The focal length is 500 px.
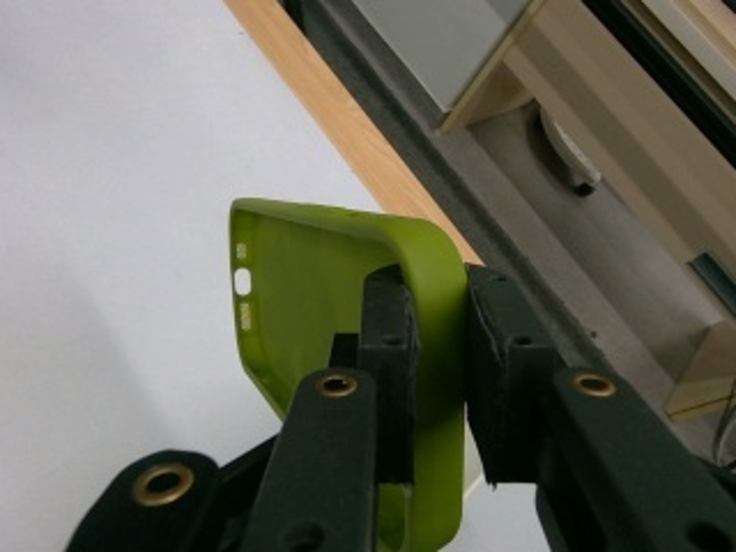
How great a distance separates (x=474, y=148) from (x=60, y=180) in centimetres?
155.6

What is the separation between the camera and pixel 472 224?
156.8 cm

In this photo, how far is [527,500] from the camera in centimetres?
41.8

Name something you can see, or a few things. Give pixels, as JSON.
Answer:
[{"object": "case", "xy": [353, 300]}]

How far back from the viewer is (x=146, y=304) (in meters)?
0.37

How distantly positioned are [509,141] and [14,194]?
176.9 centimetres

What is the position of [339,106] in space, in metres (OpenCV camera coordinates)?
(-0.034, -0.203, 0.601)

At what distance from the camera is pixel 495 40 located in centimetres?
141.4

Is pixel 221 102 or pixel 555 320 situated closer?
pixel 221 102

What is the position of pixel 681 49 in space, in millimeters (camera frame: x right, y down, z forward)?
(726, -524, 1114)

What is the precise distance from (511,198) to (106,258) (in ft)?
5.00

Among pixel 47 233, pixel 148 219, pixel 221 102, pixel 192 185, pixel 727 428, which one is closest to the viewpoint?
pixel 47 233

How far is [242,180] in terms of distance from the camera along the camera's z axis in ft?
1.52

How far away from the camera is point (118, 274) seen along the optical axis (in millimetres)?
372

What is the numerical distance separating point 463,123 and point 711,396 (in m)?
1.16

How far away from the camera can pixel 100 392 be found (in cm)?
32.9

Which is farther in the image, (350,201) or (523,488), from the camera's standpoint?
(350,201)

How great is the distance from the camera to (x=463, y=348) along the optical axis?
9.3 cm
